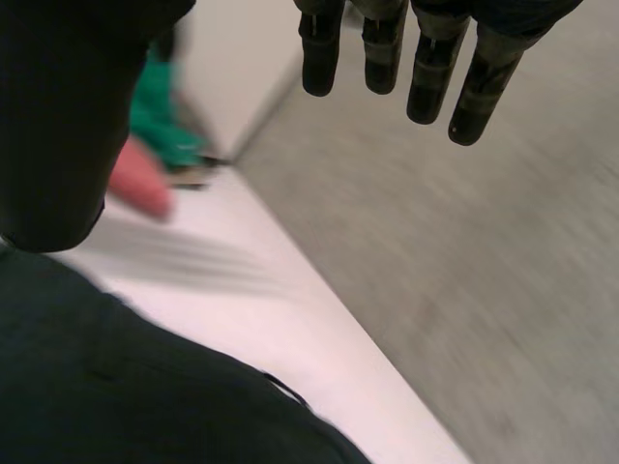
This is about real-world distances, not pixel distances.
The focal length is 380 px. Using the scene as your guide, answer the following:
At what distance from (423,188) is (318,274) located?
0.840 feet

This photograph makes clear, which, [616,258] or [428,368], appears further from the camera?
[428,368]

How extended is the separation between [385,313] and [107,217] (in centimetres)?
45.9

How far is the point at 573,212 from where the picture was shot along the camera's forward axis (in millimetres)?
535

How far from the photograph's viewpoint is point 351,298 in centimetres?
70.3

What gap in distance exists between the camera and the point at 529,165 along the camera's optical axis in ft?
1.895

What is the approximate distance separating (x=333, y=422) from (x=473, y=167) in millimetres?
454

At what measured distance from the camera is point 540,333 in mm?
528

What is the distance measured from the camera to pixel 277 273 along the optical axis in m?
0.612

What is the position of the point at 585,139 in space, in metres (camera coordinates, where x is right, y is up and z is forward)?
(0.402, 0.128, 0.543)

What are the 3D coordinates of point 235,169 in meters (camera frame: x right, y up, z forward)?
(-0.176, 0.148, 0.950)

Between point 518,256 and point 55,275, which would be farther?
point 518,256

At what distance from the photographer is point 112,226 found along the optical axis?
1.351 ft

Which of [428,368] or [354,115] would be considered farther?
[354,115]

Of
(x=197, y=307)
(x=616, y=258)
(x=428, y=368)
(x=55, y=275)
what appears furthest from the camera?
(x=428, y=368)

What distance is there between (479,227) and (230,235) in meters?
0.395

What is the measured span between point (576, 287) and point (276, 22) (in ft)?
2.421

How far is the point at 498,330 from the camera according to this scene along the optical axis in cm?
55.9

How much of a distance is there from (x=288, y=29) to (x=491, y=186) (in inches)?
21.58

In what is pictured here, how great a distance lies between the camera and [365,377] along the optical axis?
0.525m

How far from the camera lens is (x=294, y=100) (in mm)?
885

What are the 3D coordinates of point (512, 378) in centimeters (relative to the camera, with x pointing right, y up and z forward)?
(29.3, -21.3, 53.7)

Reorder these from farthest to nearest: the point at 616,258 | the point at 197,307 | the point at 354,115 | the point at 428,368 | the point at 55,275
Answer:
the point at 354,115
the point at 428,368
the point at 616,258
the point at 197,307
the point at 55,275
